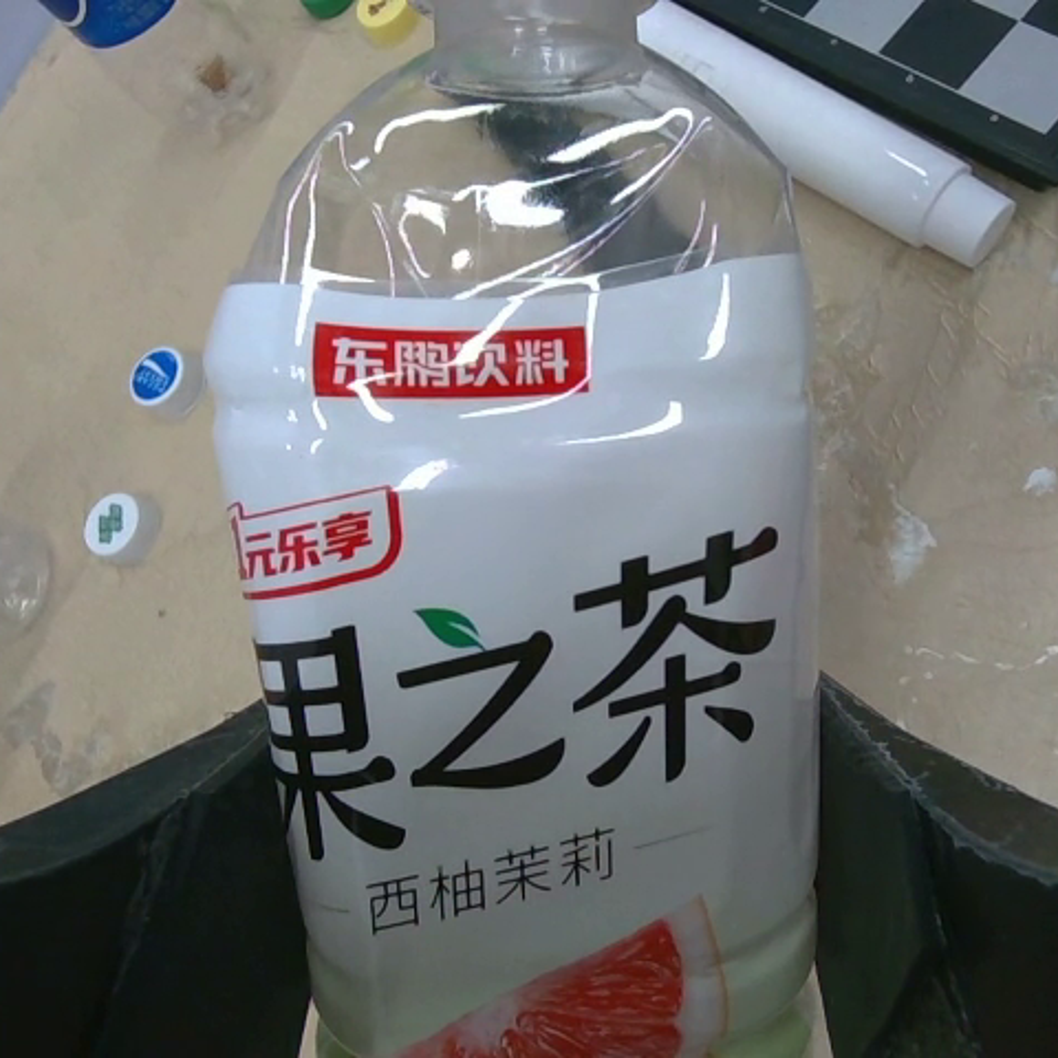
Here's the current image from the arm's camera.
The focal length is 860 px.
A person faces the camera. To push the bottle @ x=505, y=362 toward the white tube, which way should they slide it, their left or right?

left

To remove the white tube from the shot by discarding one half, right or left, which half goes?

right

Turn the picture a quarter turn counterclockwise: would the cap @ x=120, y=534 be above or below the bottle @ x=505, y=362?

below

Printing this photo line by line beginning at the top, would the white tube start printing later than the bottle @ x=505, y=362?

no

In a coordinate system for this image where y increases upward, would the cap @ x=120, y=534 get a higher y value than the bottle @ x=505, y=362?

no

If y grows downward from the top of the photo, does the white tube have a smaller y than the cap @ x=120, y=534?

yes

